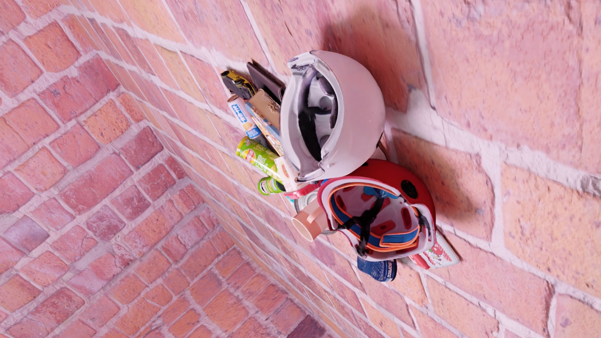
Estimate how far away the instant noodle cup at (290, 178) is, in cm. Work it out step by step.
Opposite edges: (275, 159), (315, 189)
True size: about 14.1 cm
Apparent size = sqrt((315 - 275)^2 + (189 - 159)^2) = 50 px
Focal length: about 430 px
Depth = focal length * true size / apparent size = 430 * 14.1 / 50 = 121.3 cm
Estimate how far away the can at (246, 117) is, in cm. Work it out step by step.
Opposite edges: (231, 96), (257, 137)
True size: about 14.7 cm
Apparent size = sqrt((257 - 231)^2 + (137 - 96)^2) = 49 px
Depth = focal length * true size / apparent size = 430 * 14.7 / 49 = 129.0 cm
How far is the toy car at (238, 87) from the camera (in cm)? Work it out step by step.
Opposite edges: (220, 74), (254, 94)
True size: about 10.9 cm
Apparent size = sqrt((254 - 220)^2 + (94 - 74)^2) = 39 px
Depth = focal length * true size / apparent size = 430 * 10.9 / 39 = 120.2 cm
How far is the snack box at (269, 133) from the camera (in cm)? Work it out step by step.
Opposite edges: (255, 115), (283, 155)
True size: about 14.0 cm
Apparent size = sqrt((283 - 255)^2 + (155 - 115)^2) = 49 px
Depth = focal length * true size / apparent size = 430 * 14.0 / 49 = 122.9 cm
